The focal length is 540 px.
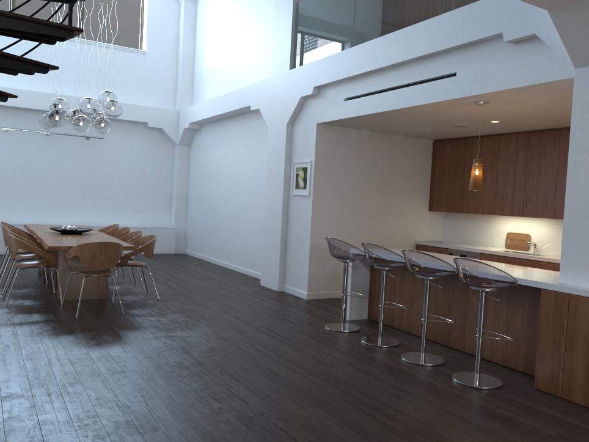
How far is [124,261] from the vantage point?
6.89 meters

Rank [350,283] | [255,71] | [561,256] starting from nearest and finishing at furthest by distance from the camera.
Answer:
[561,256] < [350,283] < [255,71]

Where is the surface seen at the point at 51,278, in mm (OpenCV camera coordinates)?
(-3757, 886, 8363)

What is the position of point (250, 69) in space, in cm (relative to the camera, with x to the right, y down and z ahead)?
(-82, -281, 1008)

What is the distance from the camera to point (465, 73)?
17.4 ft

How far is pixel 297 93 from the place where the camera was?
793 centimetres

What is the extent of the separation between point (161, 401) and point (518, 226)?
5.94 meters

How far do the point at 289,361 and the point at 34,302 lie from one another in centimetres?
360

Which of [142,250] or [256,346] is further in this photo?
[142,250]

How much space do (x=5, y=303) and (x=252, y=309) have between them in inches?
115

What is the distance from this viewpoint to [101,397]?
3.66m

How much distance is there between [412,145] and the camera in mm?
8570

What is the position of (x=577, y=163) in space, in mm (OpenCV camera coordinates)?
(2184, -444, 4186)

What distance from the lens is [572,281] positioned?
418cm

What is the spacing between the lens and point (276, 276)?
834 cm

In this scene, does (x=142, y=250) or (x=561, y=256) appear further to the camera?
(x=142, y=250)

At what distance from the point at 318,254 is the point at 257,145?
284 centimetres

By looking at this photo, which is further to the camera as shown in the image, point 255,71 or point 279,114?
point 255,71

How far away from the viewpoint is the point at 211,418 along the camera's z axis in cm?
340

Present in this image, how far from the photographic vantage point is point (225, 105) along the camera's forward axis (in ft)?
33.7

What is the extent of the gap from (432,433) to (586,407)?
142 centimetres

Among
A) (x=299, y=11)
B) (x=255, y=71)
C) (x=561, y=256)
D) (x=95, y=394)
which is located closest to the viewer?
(x=95, y=394)

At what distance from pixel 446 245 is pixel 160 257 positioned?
6419mm
